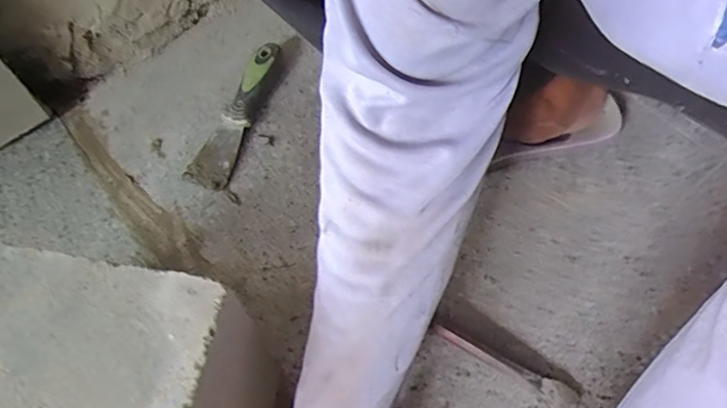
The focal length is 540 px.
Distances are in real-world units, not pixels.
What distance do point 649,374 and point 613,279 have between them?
188 mm

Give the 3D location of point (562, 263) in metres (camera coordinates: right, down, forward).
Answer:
(0.184, 0.055, 0.499)

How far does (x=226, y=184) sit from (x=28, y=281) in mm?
266

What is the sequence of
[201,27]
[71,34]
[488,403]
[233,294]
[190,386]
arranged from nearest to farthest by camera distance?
[190,386]
[488,403]
[233,294]
[71,34]
[201,27]

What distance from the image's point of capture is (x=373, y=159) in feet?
0.945

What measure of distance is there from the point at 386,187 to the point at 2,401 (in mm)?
214

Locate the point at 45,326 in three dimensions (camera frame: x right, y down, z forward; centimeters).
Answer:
(-16.2, 6.3, 27.5)

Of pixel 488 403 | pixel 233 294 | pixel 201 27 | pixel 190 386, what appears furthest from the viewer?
pixel 201 27

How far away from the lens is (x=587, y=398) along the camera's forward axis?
1.439 feet

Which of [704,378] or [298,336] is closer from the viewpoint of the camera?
[704,378]

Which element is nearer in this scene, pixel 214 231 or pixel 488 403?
pixel 488 403

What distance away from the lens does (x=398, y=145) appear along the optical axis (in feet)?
0.941

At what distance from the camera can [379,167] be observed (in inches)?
11.33

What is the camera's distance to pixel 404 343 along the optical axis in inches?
12.75

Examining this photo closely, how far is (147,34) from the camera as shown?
612 mm

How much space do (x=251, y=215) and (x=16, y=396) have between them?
0.286 meters

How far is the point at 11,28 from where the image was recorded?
19.86 inches

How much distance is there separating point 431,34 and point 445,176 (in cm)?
7.9

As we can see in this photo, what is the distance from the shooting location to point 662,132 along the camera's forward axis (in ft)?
1.840

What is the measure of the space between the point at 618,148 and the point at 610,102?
4.8cm

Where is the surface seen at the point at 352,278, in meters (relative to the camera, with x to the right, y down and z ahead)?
(-0.006, 0.042, 0.305)

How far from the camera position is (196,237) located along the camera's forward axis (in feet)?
1.703
